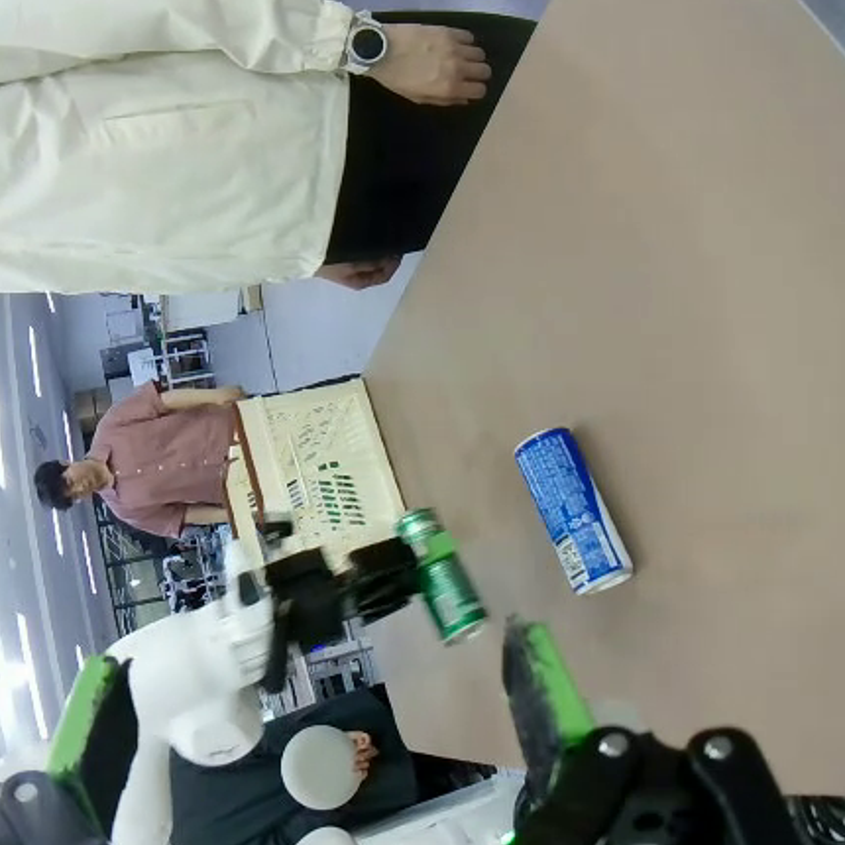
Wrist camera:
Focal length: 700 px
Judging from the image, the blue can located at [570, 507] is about 140 millimeters long.
